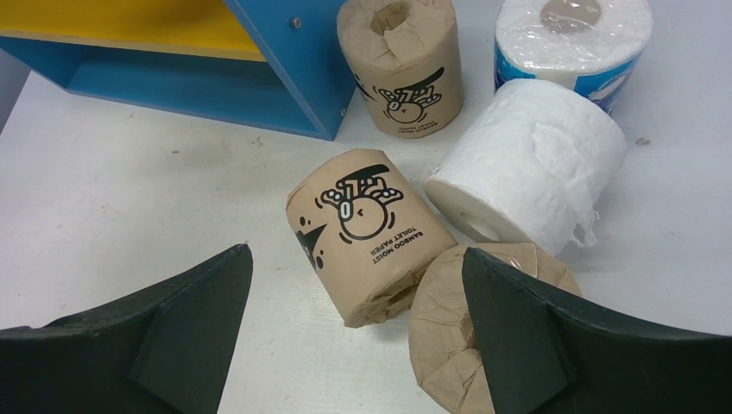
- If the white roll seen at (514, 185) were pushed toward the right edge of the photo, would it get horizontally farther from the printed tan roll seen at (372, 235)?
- Yes
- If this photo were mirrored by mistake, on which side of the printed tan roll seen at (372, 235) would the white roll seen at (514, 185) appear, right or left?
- Left
